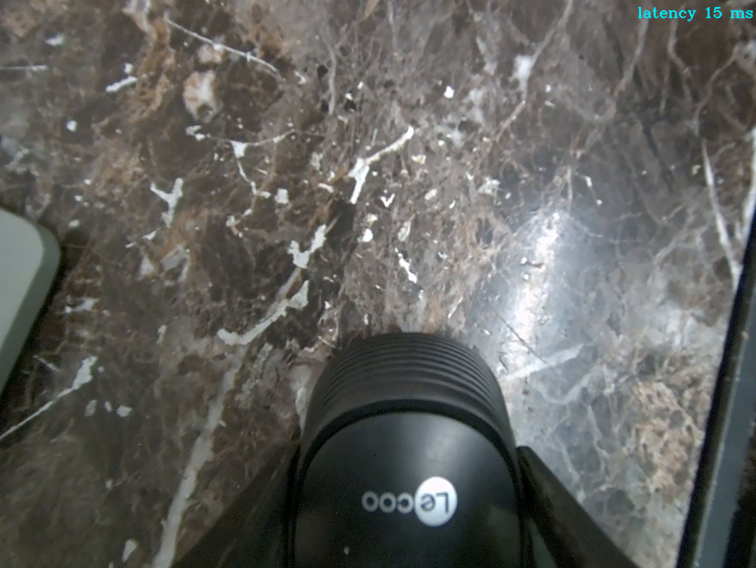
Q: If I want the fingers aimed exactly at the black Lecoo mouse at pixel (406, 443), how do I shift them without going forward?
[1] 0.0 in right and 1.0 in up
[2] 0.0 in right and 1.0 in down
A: 1
